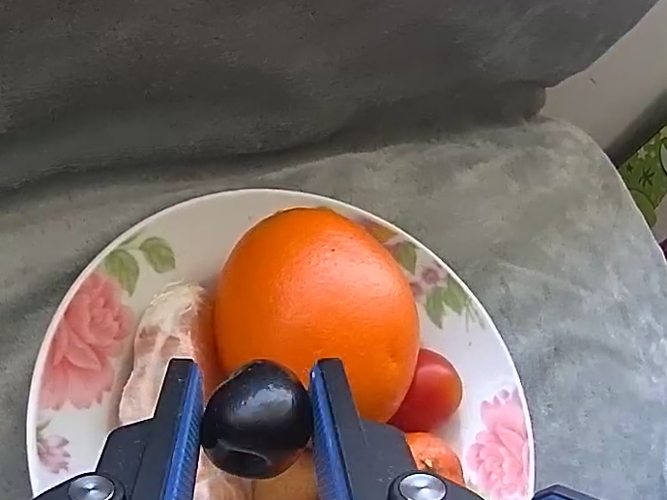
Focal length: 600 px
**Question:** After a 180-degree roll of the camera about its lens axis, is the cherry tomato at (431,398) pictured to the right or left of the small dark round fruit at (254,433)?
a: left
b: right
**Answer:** a: left

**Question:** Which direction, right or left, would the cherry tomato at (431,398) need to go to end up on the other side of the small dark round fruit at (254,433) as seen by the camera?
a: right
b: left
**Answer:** b: left

